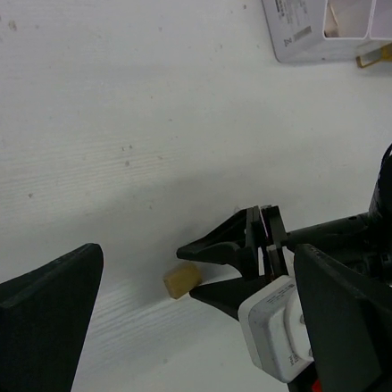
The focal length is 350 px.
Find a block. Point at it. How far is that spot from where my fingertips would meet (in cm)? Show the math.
Where the fingertips would meet: at (196, 252), depth ≈ 14.9 cm
Block: at (182, 280), depth ≈ 32.7 cm
Forward = object depth − fingertip depth = 32.7 − 14.9 = 17.8 cm
Right of the fingertips ≈ -2.0 cm
Down from the fingertips ≈ 4.7 cm
Straight-line distance = √(forward² + right² + down²) = √(17.8² + (-2.0)² + 4.7²) = 18.5 cm
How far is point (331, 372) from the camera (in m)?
0.106
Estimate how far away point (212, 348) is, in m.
0.356
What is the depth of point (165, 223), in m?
0.333
